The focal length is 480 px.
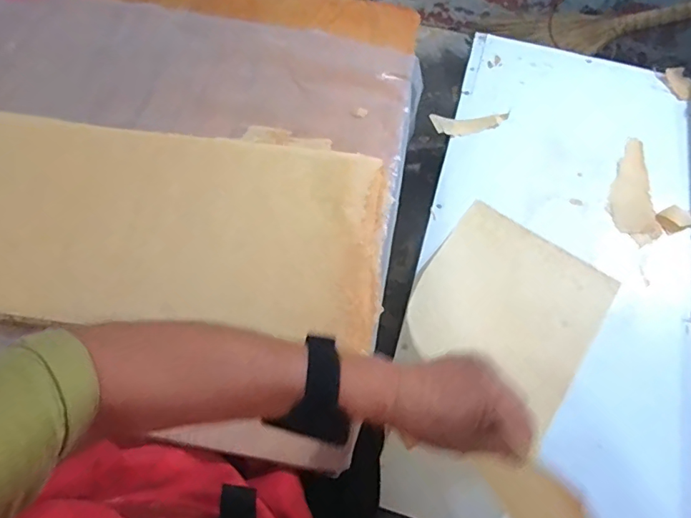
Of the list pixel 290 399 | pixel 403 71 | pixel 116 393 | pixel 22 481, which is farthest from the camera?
pixel 403 71

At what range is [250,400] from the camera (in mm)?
308

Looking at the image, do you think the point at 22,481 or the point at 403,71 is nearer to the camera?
the point at 22,481

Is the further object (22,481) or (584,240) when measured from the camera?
(584,240)

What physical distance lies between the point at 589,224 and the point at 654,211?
0.125 m

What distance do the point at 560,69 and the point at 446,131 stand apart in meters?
0.292

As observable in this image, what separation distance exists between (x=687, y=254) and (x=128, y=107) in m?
0.889

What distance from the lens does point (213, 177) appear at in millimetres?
582

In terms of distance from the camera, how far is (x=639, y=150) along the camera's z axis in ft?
2.851

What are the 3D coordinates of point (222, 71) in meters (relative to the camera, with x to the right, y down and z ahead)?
(-0.188, -0.288, 0.733)

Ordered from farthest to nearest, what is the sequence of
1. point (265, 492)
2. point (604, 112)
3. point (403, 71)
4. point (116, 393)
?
point (604, 112) → point (403, 71) → point (265, 492) → point (116, 393)

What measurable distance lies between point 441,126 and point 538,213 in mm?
237

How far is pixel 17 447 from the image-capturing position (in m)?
0.232

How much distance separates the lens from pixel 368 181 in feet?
1.951

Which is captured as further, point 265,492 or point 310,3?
point 310,3

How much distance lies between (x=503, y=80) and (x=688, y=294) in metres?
0.509

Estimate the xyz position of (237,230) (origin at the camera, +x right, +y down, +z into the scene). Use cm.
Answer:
(-12.1, -3.2, 53.7)

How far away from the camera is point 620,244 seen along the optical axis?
2.544 ft

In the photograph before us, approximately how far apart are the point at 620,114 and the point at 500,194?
12.41 inches

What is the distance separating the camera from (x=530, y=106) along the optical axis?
0.911 metres

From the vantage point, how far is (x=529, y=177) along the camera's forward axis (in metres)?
0.828

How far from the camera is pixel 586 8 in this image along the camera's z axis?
133.6 cm

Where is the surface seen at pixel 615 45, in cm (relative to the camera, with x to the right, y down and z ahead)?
(83.4, -66.0, 147.9)
